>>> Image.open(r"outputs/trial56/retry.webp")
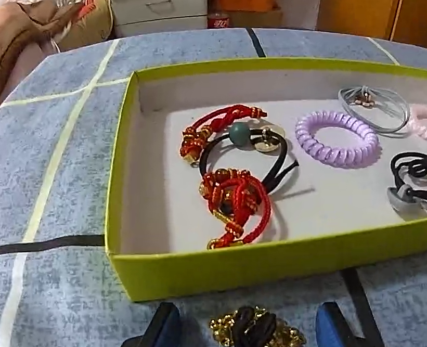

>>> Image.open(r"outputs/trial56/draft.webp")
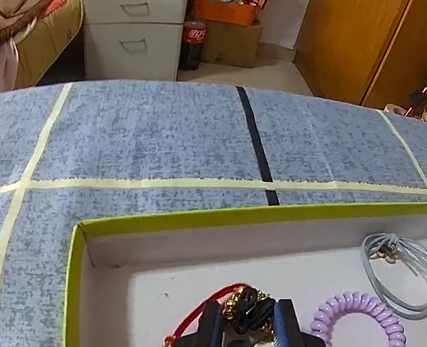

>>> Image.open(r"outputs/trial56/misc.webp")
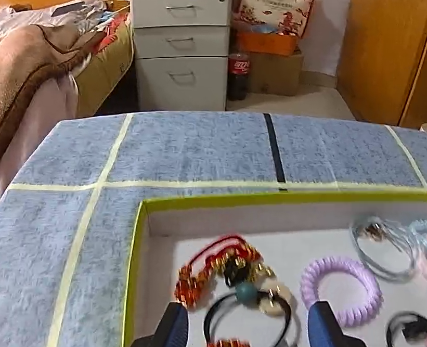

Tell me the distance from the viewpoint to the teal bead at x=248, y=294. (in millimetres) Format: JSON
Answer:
{"estimate_mm": 175}
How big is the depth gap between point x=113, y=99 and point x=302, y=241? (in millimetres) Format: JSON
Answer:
{"estimate_mm": 1154}
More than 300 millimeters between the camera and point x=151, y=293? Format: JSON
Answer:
{"estimate": false}
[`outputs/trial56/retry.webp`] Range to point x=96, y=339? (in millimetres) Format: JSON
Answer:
{"estimate_mm": 109}
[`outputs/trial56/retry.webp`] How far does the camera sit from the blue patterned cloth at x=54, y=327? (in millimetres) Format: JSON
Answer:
{"estimate_mm": 112}
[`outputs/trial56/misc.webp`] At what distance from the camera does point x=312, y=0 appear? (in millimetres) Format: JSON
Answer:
{"estimate_mm": 1334}
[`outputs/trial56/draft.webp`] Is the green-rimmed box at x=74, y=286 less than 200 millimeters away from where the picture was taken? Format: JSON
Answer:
{"estimate": true}
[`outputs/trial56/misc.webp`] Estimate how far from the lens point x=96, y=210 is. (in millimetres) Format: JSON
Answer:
{"estimate_mm": 242}
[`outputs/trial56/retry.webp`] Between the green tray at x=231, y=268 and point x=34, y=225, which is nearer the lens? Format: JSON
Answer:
{"estimate": "green tray at x=231, y=268"}
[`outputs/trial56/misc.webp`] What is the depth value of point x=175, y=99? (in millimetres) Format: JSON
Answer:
{"estimate_mm": 1372}
